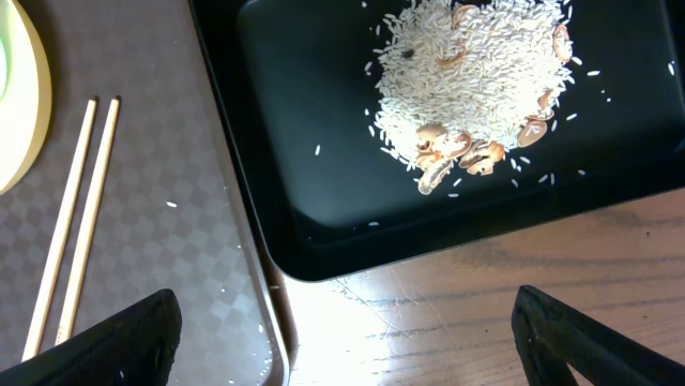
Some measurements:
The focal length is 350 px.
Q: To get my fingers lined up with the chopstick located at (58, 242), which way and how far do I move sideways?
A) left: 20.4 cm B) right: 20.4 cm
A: A) left: 20.4 cm
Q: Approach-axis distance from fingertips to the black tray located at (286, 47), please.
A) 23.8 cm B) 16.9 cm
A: B) 16.9 cm
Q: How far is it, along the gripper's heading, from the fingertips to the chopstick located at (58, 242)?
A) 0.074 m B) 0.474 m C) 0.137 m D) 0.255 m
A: C) 0.137 m
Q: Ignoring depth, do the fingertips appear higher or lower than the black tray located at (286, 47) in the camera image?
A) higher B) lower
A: B) lower
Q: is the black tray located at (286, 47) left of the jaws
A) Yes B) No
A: A) Yes
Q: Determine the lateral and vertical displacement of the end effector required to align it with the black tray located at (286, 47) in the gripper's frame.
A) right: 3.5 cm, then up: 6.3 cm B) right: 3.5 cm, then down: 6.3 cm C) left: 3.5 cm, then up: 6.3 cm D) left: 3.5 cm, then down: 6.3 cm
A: C) left: 3.5 cm, then up: 6.3 cm
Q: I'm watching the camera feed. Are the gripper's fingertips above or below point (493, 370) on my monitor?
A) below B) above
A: B) above
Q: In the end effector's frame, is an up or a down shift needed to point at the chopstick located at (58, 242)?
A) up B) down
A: B) down
